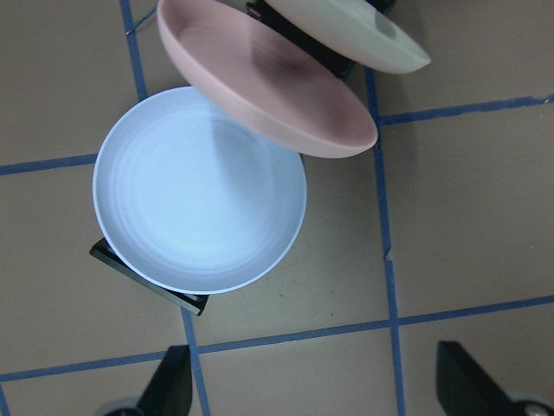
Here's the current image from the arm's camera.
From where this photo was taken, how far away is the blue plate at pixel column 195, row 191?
43.2 centimetres.
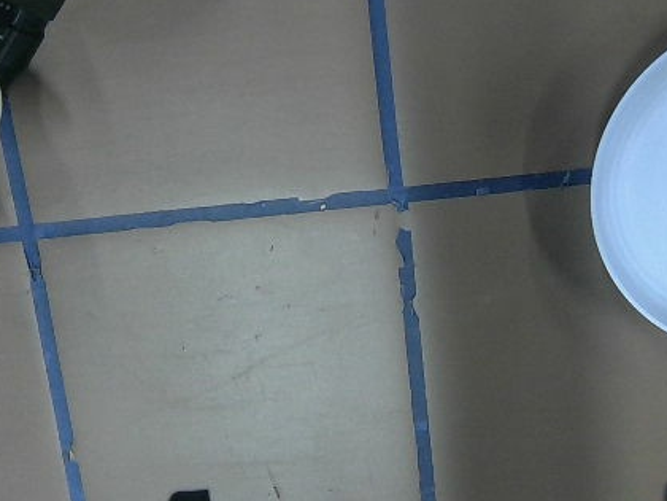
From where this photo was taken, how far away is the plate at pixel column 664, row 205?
45.7 centimetres.
